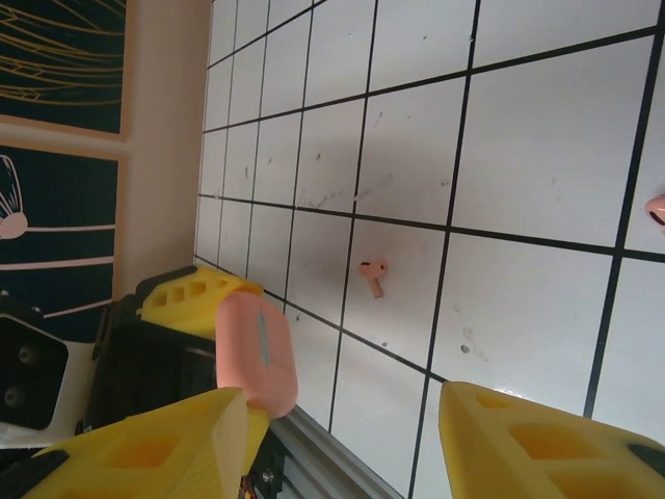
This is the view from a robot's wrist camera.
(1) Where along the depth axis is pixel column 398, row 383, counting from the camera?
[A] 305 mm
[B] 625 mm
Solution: A
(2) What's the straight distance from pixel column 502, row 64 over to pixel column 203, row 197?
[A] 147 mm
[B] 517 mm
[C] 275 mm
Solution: B
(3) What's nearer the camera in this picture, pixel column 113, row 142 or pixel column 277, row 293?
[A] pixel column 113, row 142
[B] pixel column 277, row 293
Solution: B
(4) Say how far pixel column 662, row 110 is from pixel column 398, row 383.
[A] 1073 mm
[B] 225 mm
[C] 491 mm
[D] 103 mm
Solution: B
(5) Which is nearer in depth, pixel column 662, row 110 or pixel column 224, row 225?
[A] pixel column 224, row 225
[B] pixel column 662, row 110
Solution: B
